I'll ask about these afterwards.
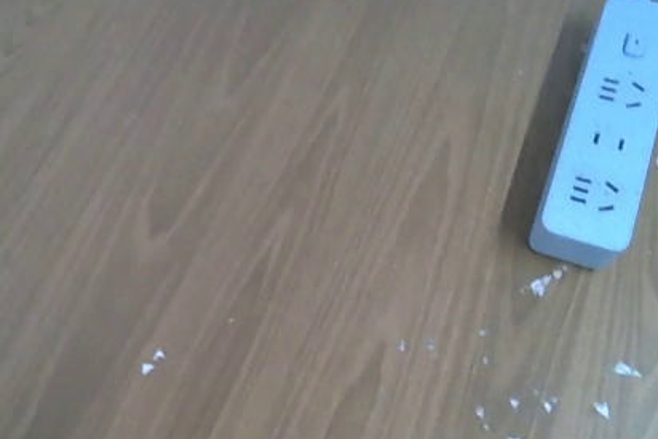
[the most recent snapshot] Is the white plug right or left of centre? right
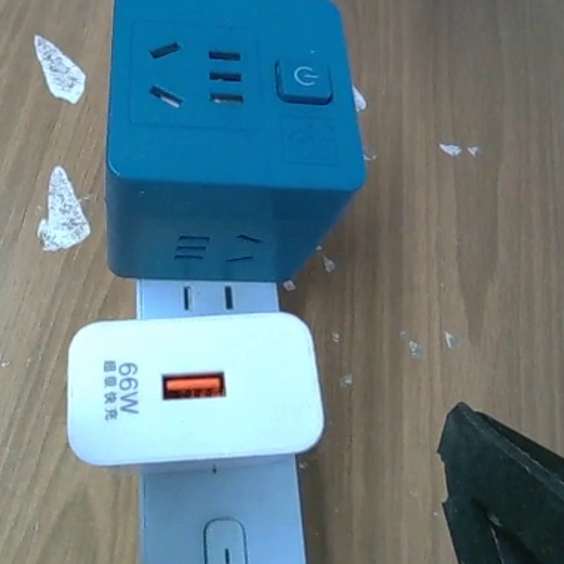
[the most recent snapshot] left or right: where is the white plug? left
